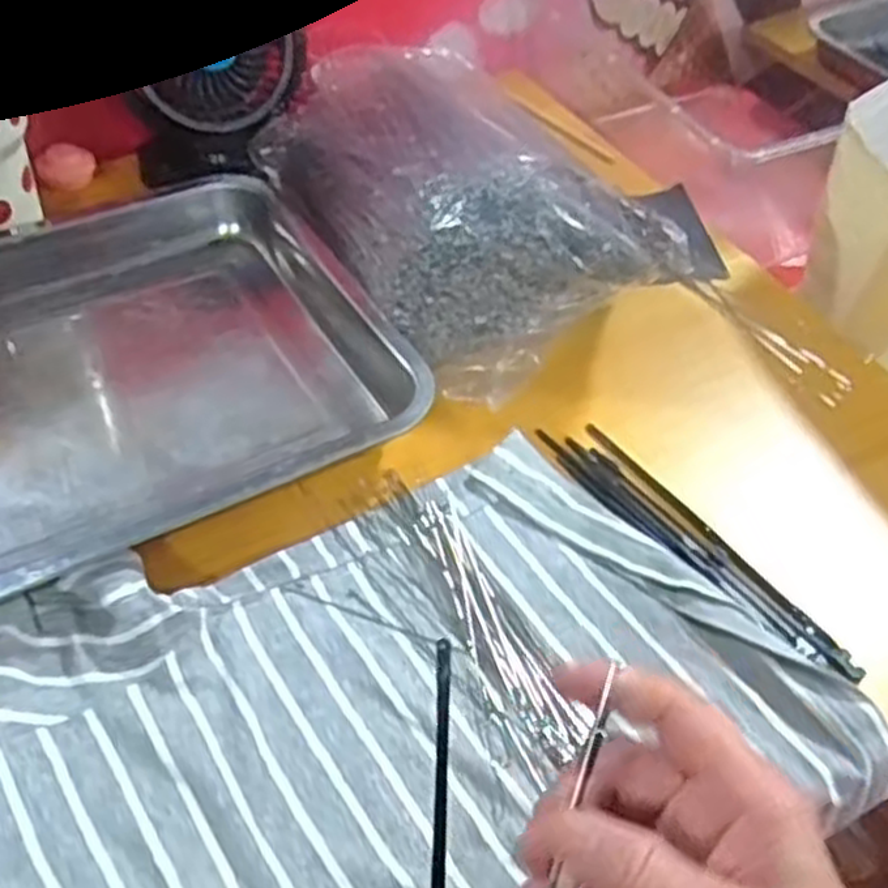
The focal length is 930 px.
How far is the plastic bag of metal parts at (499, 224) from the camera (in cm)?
58.2
